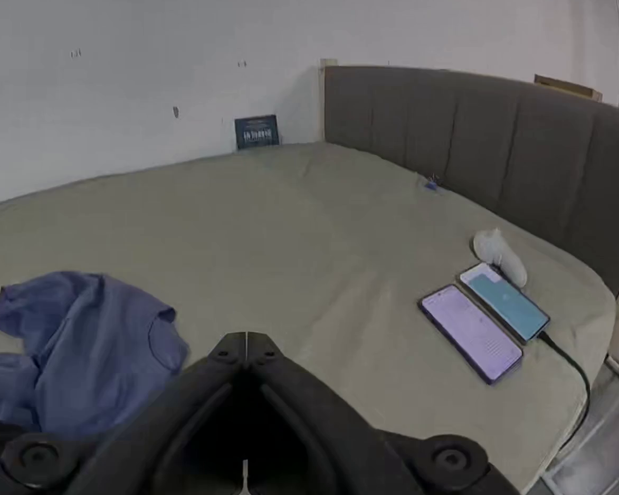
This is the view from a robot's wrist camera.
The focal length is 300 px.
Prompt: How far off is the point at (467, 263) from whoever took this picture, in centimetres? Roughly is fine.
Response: approx. 49 centimeters

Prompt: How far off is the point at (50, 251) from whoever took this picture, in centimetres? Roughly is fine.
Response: approx. 46 centimeters

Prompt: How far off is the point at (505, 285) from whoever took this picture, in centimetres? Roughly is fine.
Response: approx. 44 centimeters

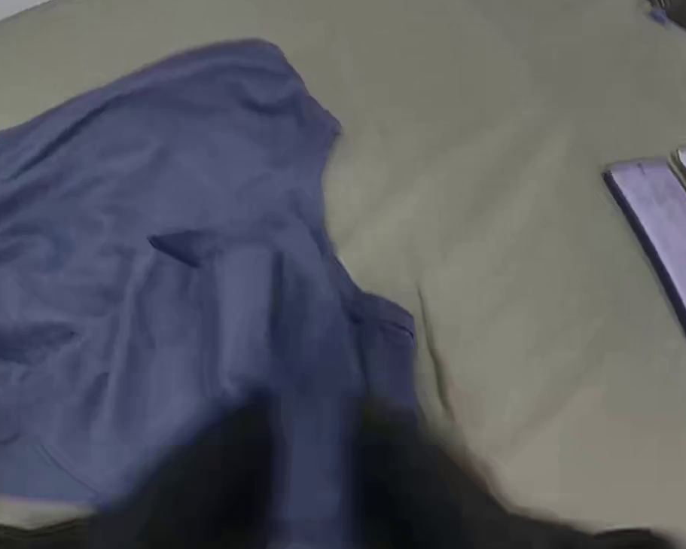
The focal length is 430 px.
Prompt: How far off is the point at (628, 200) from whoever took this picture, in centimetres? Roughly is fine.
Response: approx. 30 centimeters

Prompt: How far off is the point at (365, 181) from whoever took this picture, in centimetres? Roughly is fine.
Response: approx. 33 centimeters

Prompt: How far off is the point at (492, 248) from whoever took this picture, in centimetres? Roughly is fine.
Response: approx. 29 centimeters

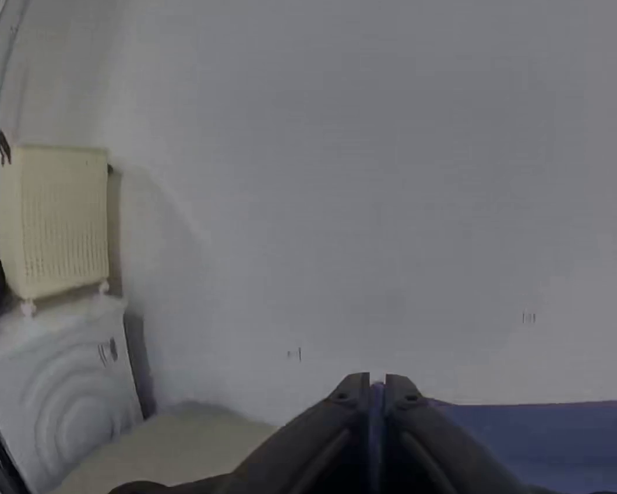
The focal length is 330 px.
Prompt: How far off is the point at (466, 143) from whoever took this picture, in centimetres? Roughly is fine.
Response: approx. 73 centimeters

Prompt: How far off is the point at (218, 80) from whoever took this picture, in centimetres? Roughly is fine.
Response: approx. 95 centimeters

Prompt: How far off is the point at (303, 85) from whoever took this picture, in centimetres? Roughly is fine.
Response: approx. 86 centimeters

